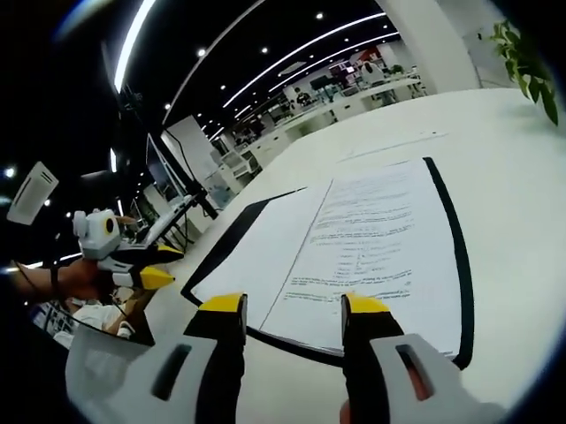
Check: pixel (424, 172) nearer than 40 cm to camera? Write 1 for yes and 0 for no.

1

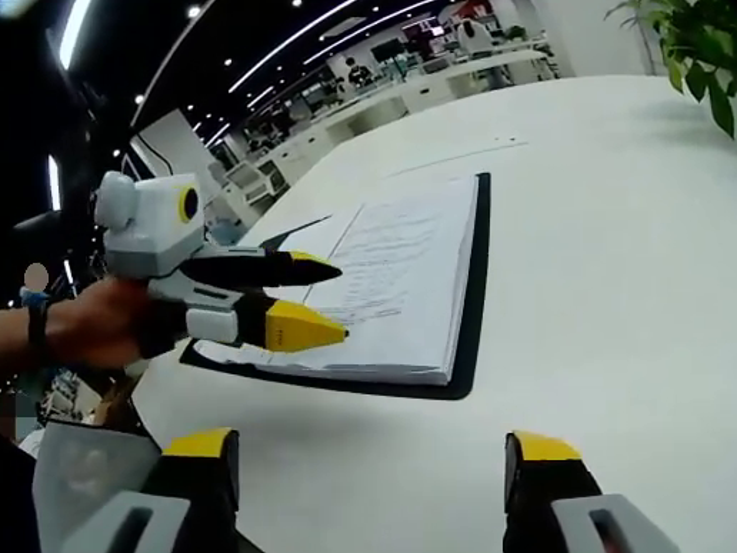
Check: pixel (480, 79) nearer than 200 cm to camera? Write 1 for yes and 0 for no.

0

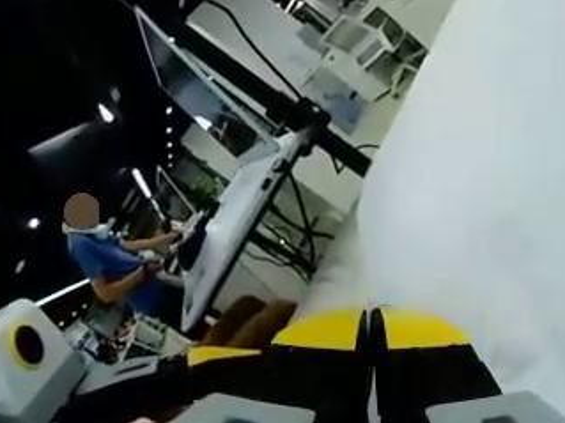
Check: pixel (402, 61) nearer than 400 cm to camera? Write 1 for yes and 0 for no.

1

